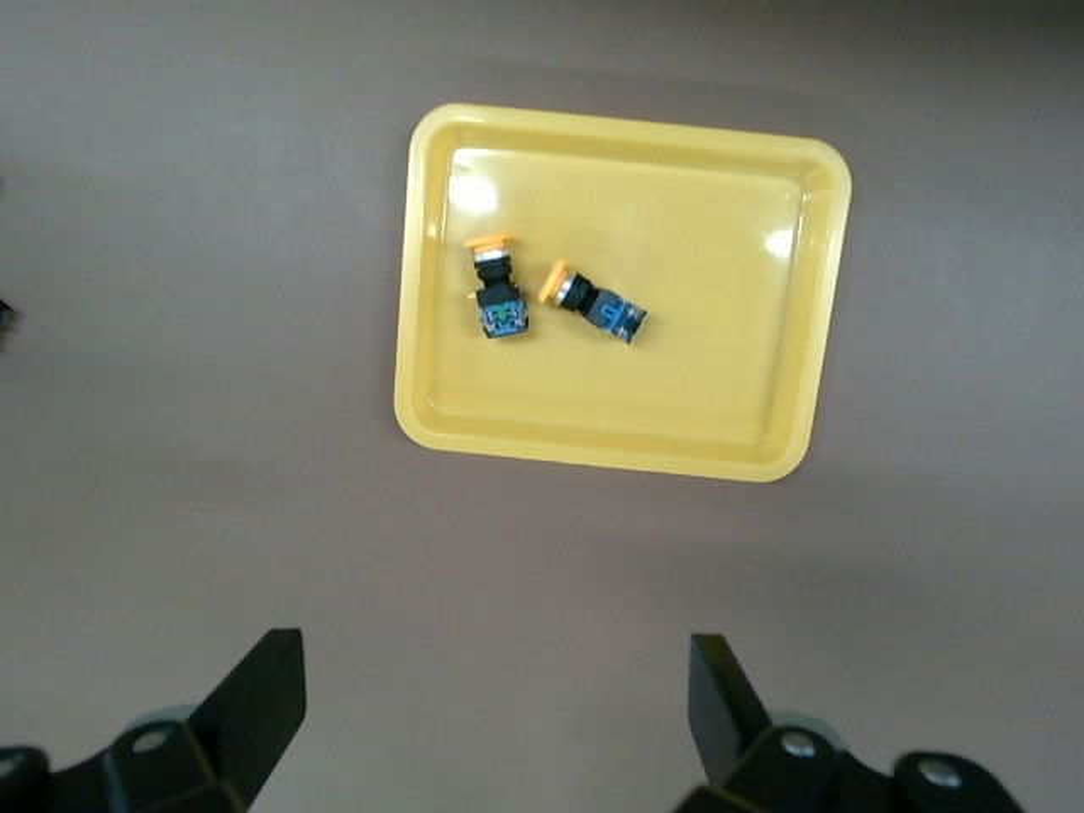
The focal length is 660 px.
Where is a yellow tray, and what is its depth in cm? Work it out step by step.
Location: (713, 227)
Edges: (401, 271), (829, 314)
Span in pixels = √((829 - 401)² + (314 - 271)²) = 430 px
Real span ≈ 34.1 cm
Depth = focal length · real span / span in pixels = 660 · 34.1 / 430 = 52.3 cm
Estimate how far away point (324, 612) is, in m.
0.586
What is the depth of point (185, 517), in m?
0.575
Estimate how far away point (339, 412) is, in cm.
55.7
